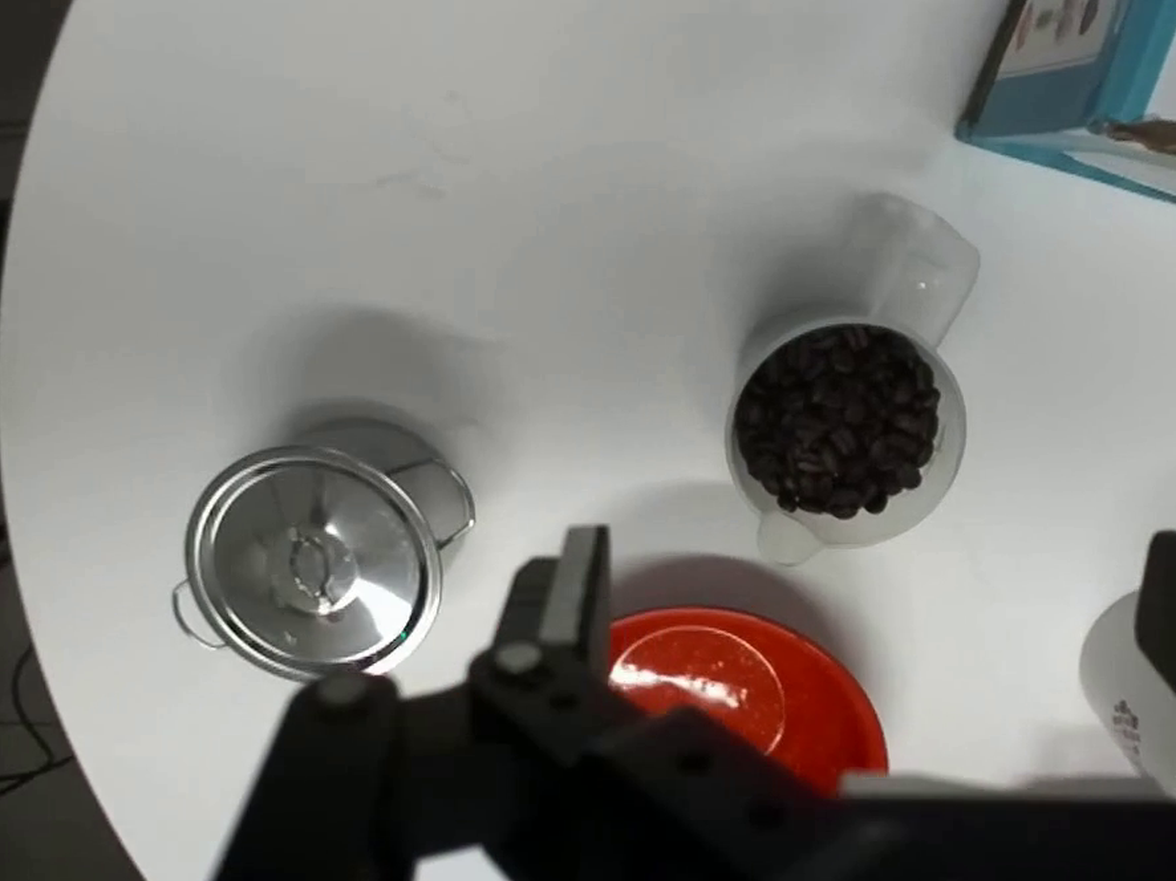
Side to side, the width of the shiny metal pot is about 0.094 metres.
